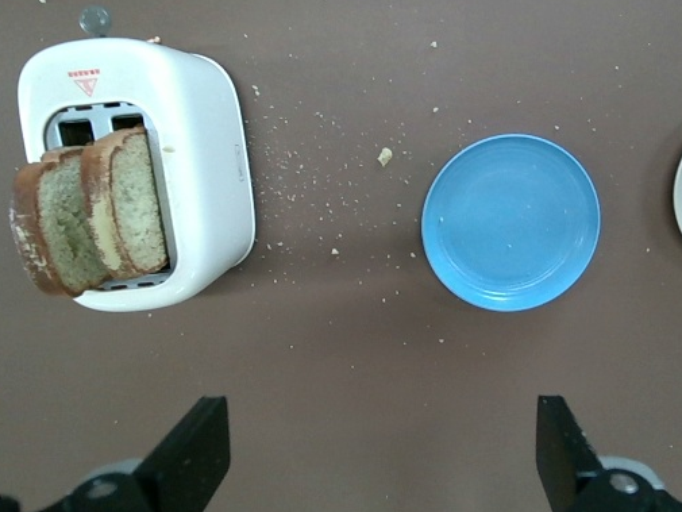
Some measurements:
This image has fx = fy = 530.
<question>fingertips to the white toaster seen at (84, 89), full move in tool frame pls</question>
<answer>You'd move 24.9 cm left, 13.4 cm up and 25.0 cm forward.</answer>
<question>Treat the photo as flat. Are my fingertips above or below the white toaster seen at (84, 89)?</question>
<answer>In the photo, the fingertips are below the white toaster seen at (84, 89).</answer>
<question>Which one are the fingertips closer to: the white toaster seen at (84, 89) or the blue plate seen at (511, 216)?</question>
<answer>The answer is the white toaster.</answer>
